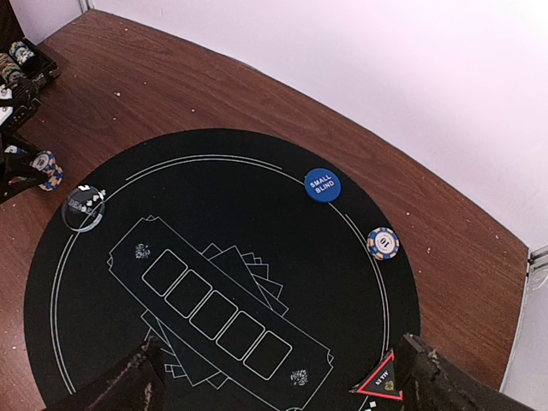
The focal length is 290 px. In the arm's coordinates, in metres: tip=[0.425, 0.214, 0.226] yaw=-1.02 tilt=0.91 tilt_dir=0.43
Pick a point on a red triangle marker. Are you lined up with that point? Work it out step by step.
Red triangle marker: at (379, 384)
Spot straight below the gripper: (251, 349)
Offset right in the image ≈ 0.139 m
Offset up in the image ≈ -0.049 m
Image right, in the arm's axes = (cos(yaw), sin(yaw)) = (cos(-1.02), sin(-1.02)) = (0.523, -0.852)
Image up, in the arm's axes = (-sin(yaw), cos(yaw)) = (0.852, 0.523)
Move = offset right × image right + offset up × image up = 0.139 × (0.523, -0.852) + (-0.049) × (0.852, 0.523) = (0.031, -0.144) m
Goal = tip + move = (0.425, 0.214) + (0.031, -0.144) = (0.456, 0.070) m
Distance to move = √(0.031² + (-0.144)²) = 0.147 m
Lined up (within 0.02 m)? 0.147 ≥ 0.02, so no
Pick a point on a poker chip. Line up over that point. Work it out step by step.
Poker chip: at (383, 243)
Spot straight below the gripper: (251, 349)
Offset right in the image ≈ 0.154 m
Offset up in the image ≈ 0.117 m
Image right, in the arm's axes = (cos(yaw), sin(yaw)) = (cos(-1.02), sin(-1.02)) = (0.523, -0.852)
Image up, in the arm's axes = (-sin(yaw), cos(yaw)) = (0.852, 0.523)
Move = offset right × image right + offset up × image up = 0.154 × (0.523, -0.852) + 0.117 × (0.852, 0.523) = (0.180, -0.070) m
Goal = tip + move = (0.425, 0.214) + (0.180, -0.070) = (0.605, 0.144) m
Distance to move = √(0.180² + (-0.070)²) = 0.193 m
Lined up before moving (within 0.02 m)? 0.193 ≥ 0.02, so no
